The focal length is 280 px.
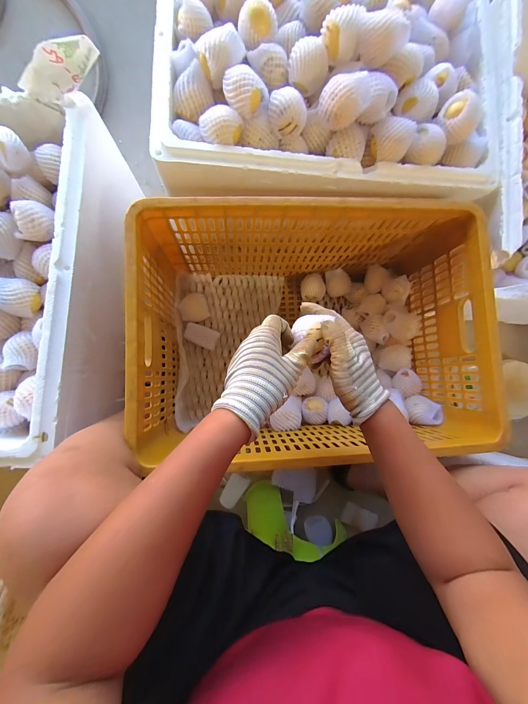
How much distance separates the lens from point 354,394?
0.32 meters

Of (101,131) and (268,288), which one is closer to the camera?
(101,131)

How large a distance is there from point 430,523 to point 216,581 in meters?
0.25

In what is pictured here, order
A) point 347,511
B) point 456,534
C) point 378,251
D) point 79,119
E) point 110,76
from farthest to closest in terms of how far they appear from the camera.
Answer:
point 110,76
point 347,511
point 378,251
point 79,119
point 456,534

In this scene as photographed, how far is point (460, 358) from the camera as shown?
20.51 inches

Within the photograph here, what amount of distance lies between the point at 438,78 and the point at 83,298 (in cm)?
69.7

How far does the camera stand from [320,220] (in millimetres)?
486

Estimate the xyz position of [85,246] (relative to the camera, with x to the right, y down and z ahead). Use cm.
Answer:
(-29.6, -17.5, 46.0)

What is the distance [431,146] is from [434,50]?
193 millimetres

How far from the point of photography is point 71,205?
1.437 ft

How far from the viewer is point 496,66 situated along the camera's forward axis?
1.686 ft

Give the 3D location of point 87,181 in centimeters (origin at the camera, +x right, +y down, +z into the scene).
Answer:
(-29.3, -28.3, 46.0)

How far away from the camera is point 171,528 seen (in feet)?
0.77

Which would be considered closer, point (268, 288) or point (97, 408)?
point (97, 408)

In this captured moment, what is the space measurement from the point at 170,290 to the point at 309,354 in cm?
43.0

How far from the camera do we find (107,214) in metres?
0.51

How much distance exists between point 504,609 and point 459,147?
63.0 centimetres

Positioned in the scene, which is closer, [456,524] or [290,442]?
[456,524]

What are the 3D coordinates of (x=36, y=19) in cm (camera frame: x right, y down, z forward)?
(-64.1, -93.6, 78.0)

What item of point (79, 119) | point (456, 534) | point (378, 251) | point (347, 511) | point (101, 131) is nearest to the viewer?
point (456, 534)

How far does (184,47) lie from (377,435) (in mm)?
660

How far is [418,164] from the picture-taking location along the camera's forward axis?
474 mm

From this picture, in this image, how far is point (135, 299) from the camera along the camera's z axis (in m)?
0.41
